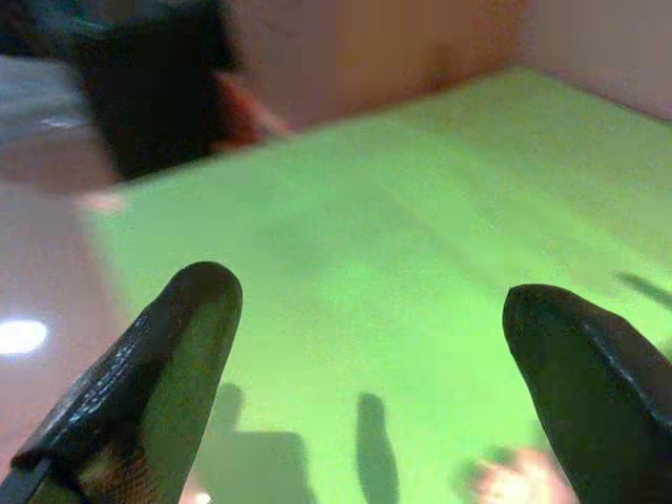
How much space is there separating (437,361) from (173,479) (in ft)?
0.69

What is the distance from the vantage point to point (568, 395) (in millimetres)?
78

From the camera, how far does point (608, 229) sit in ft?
1.17

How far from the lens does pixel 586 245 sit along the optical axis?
0.34 metres

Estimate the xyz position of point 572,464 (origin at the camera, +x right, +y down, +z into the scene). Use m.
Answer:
(0.041, 0.038, 0.077)

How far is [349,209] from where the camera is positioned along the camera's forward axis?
372 mm

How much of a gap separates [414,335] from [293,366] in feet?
0.26

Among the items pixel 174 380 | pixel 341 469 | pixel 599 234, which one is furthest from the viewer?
pixel 599 234

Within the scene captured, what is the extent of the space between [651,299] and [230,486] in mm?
299

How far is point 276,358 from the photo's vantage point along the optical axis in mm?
263

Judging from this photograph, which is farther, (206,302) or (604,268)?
(604,268)

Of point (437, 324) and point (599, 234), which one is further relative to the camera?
point (599, 234)

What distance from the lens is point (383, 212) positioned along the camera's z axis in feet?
1.22

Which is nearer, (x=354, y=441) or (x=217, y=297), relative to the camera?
(x=217, y=297)

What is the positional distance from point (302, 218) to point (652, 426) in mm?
317

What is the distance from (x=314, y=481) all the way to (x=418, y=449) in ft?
0.18

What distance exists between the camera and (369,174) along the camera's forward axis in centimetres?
41.3

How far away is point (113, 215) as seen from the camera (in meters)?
0.36

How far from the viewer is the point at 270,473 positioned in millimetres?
214

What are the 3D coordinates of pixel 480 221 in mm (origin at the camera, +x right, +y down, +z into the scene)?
(117, -27, 363)

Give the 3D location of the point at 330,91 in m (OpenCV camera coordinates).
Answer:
(-0.015, -0.190, 0.501)

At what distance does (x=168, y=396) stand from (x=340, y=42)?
0.47 m

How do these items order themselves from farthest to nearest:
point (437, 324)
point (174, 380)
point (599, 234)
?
point (599, 234) → point (437, 324) → point (174, 380)
